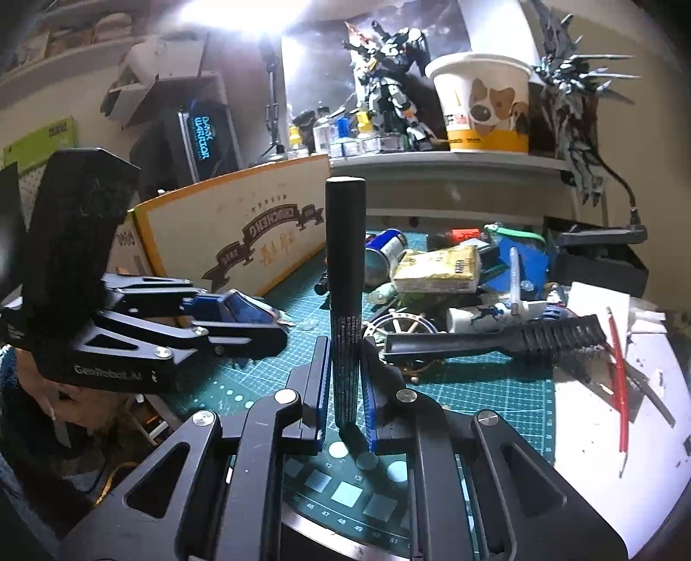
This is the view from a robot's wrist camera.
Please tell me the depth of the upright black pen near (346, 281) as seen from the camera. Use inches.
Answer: 3.9
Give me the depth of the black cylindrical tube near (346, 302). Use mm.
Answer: 104
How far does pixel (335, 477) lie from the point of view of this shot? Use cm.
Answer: 12.1
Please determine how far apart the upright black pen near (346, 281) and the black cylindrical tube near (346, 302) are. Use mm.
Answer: 10
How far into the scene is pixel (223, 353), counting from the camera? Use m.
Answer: 0.116
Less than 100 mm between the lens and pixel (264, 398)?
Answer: yes
